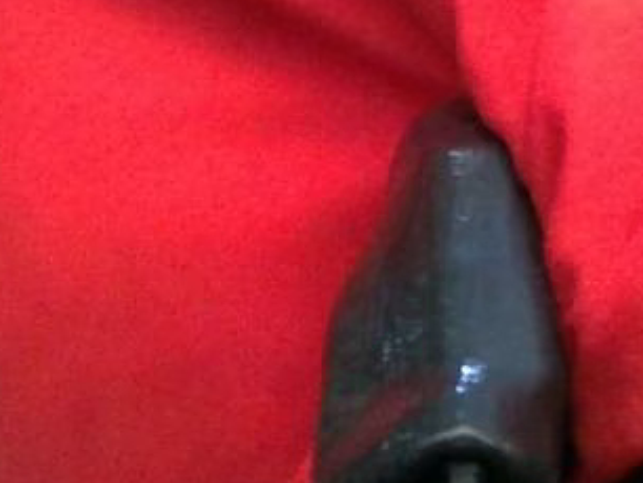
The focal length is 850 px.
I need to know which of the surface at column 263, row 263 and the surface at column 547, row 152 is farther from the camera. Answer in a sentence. The surface at column 263, row 263 is the more distant one.
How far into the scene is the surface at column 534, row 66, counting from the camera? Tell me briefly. Depth: 65 mm.
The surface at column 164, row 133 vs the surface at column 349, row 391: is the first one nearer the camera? No
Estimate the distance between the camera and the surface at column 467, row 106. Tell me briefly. 73 mm or so.
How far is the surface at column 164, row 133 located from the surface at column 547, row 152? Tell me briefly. Just about 58 mm.
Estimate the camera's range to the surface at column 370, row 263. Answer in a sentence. The camera is 65 mm from the surface at column 370, row 263.
